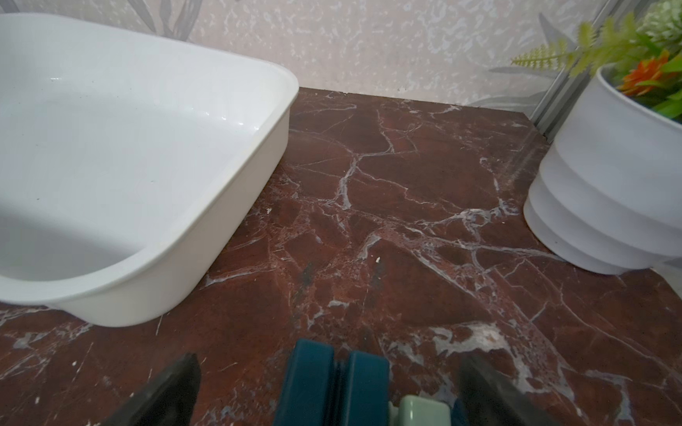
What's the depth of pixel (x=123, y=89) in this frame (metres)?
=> 0.304 metres
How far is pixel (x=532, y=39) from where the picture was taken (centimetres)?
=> 37.9 centimetres
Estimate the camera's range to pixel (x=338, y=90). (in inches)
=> 16.8 inches
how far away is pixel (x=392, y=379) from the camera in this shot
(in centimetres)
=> 16.0 centimetres
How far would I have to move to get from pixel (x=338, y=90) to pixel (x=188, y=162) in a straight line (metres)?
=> 0.266 metres
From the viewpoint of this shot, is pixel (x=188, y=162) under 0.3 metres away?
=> yes
